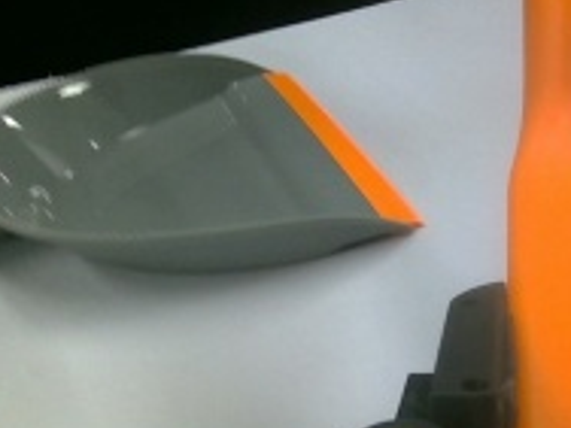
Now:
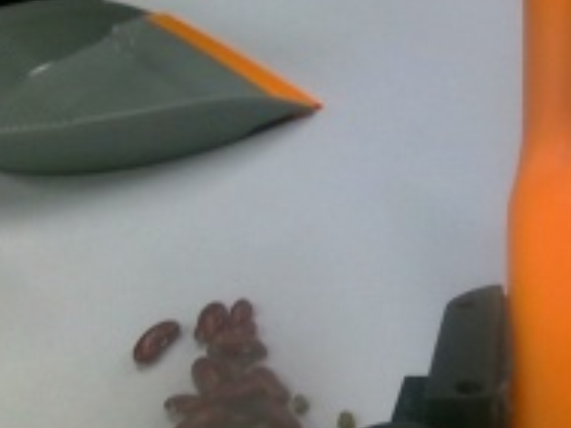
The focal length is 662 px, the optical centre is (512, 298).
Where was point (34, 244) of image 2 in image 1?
[90, 366]
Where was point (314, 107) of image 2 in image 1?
[415, 226]
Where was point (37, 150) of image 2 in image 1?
[112, 254]
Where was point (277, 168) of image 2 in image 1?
[364, 305]
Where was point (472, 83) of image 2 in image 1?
out of view
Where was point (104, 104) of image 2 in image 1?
[198, 184]
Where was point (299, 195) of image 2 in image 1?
[381, 351]
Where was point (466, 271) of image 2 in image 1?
out of view
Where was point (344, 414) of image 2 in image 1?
out of view
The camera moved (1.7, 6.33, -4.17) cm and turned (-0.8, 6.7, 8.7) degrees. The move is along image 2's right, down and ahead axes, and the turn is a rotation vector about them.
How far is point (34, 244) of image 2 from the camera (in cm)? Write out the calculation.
In image 1: (90, 366)
Lens distortion: small
Corrected for the turn = (90, 366) rotated by (0.8, -6.7, -8.7) degrees = (-10, 437)
Shift in y = 437 - 244 = 193 px
Pixels from centre = 437 - 298 = 139 px
Depth = (focal length * move down - pixels from centre * move ahead) / shift = (662 * 6.33 - 139 * (-4.17)) / 193 = (4190.46 - (-579.63)) / 193 = 4770.09 / 193 = 24.7 cm
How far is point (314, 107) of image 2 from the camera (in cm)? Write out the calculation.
In image 1: (415, 226)
Lens distortion: small
Corrected for the turn = (415, 226) rotated by (0.8, -6.7, -8.7) degrees = (323, 237)
Shift in y = 237 - 107 = 130 px
Pixels from centre = 237 - 298 = -61 px
Depth = (focal length * move down - pixels from centre * move ahead) / shift = (662 * 6.33 - (-61) * (-4.17)) / 130 = (4190.46 - 254.37) / 130 = 3936.09 / 130 = 30.3 cm
